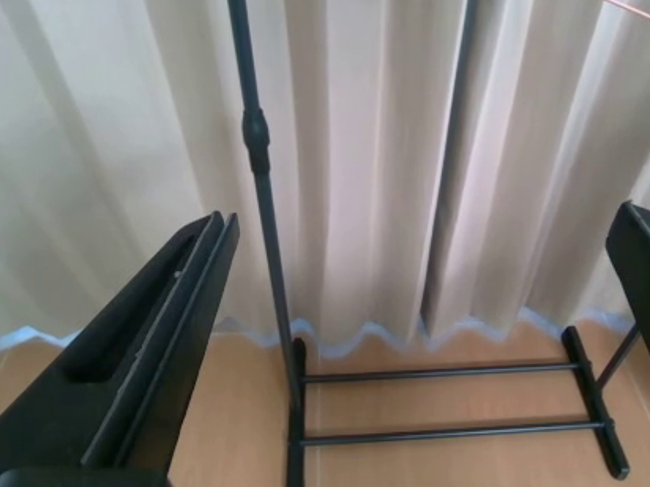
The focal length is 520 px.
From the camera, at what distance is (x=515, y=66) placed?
0.865 meters

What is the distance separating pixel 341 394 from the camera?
1337 mm

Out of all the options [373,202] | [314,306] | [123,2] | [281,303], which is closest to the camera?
[123,2]

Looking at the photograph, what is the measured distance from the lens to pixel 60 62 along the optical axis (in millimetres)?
841

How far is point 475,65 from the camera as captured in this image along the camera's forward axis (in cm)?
81.2

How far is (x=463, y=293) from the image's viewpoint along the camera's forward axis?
51.83 inches

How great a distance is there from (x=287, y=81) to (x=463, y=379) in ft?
2.940

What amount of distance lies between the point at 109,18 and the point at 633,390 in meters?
1.431

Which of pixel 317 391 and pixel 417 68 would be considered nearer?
pixel 417 68

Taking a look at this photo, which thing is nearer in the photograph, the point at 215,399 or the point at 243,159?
the point at 243,159

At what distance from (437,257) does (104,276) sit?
0.786m

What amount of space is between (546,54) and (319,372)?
0.945 metres

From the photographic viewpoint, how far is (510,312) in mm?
1334

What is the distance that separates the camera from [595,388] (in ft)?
4.068

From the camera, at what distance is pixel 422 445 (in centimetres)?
123.3

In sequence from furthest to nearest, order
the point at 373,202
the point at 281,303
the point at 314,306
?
the point at 314,306
the point at 373,202
the point at 281,303

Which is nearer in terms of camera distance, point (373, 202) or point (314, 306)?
point (373, 202)

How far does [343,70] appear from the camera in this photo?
84.2 centimetres

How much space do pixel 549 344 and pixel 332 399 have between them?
25.01 inches

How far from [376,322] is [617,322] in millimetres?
709

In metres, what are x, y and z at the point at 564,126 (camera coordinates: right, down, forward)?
(0.436, -0.213, 0.900)

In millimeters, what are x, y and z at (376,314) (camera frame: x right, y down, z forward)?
(141, 194, 1398)

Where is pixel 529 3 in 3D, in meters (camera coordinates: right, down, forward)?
(0.321, -0.378, 0.783)
